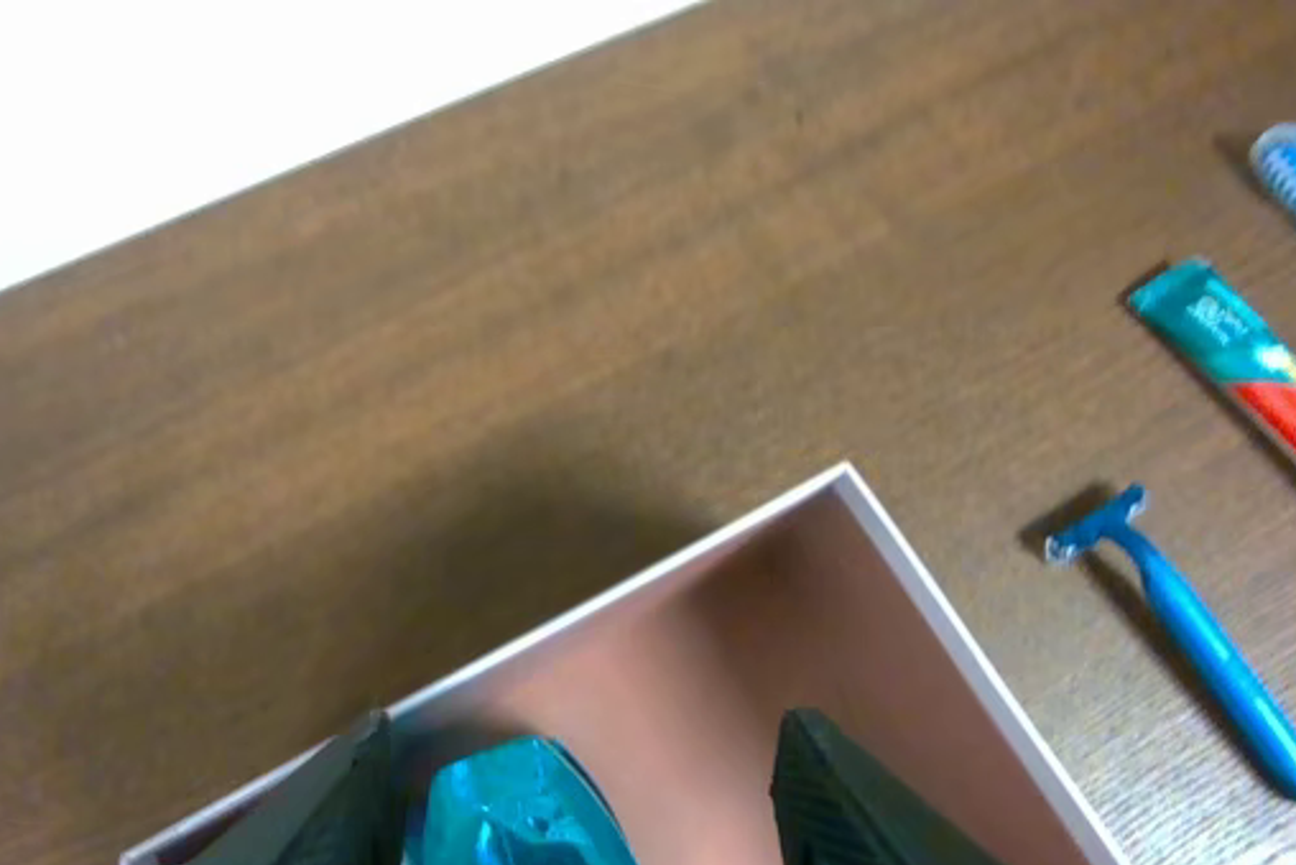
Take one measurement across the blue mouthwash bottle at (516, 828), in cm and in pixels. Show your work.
Real size ≈ 3.4 cm
Endpoints: (424, 828), (618, 828)
Size in the image = 618 - 424 = 194 px
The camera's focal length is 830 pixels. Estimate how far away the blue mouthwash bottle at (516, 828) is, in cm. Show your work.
Distance from the camera = focal length × real size / size in the image = 830 × 3.4 / 194 = 14.5 cm
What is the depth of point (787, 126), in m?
0.364
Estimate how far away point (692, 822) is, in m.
0.267
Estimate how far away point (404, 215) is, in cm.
34.4
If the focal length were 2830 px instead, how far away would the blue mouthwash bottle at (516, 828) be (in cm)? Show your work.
Distance from the camera = focal length × real size / size in the image = 2830 × 3.4 / 194 = 49.6 cm
